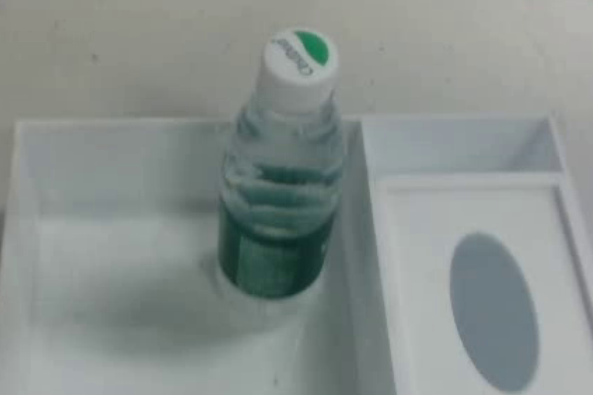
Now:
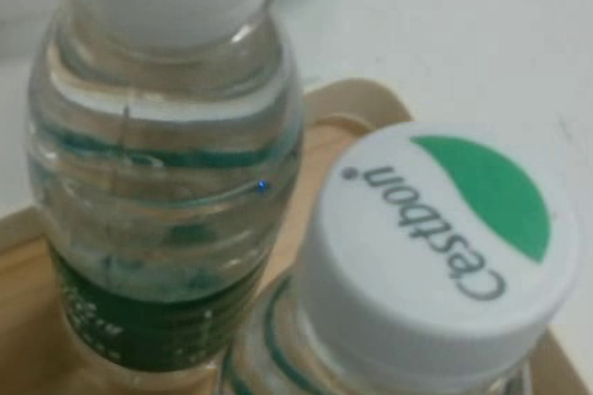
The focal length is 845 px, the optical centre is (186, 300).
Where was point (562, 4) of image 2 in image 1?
out of view
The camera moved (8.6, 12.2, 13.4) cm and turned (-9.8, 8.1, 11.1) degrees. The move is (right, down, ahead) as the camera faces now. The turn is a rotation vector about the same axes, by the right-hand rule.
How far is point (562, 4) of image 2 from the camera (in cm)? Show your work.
Match in image 1: out of view, so can't triangulate
Depth ≈ 34.3 cm
